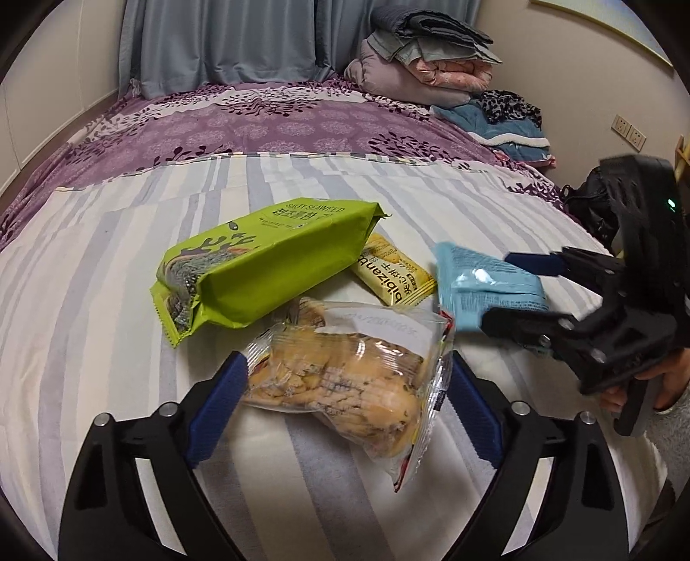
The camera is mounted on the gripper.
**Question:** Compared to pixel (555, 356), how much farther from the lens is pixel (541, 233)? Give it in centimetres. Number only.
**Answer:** 21.9

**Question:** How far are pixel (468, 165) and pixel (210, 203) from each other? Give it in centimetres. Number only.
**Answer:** 69.6

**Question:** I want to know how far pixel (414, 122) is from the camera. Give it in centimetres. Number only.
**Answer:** 80.9

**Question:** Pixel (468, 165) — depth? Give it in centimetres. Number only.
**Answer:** 65.1

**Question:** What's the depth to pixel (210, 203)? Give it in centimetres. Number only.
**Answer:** 24.9

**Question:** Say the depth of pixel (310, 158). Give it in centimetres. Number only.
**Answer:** 46.7

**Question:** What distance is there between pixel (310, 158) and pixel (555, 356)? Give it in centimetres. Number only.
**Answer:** 49.1

